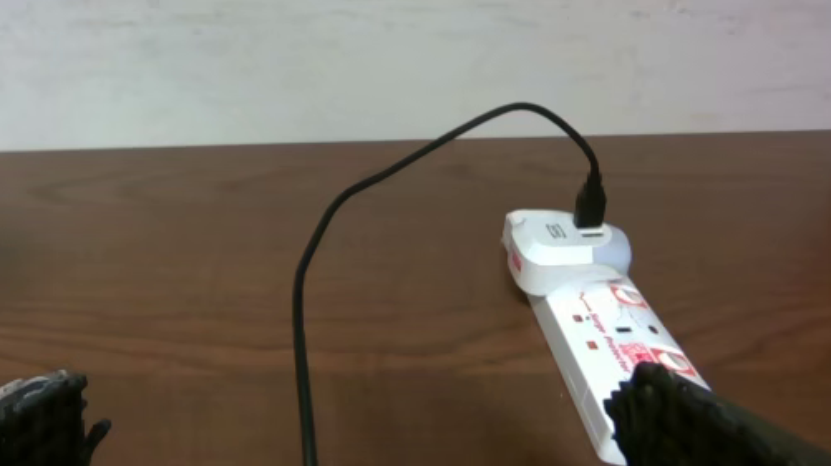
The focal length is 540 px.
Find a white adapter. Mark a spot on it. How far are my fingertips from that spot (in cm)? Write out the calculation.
Where the fingertips would meet: pixel (338, 422), depth: about 9.5 cm
White adapter: pixel (568, 261), depth: about 32.4 cm
Ahead = object depth - fingertip depth = 32.4 - 9.5 = 22.9 cm
Right of the fingertips: about 13.8 cm
Down from the fingertips: about -1.3 cm
Distance = sqrt(ahead^2 + right^2 + down^2) = sqrt(22.9^2 + 13.8^2 + (-1.3)^2) = 26.8 cm
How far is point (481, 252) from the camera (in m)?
0.41
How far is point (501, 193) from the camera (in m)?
0.49
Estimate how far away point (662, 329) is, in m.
0.31
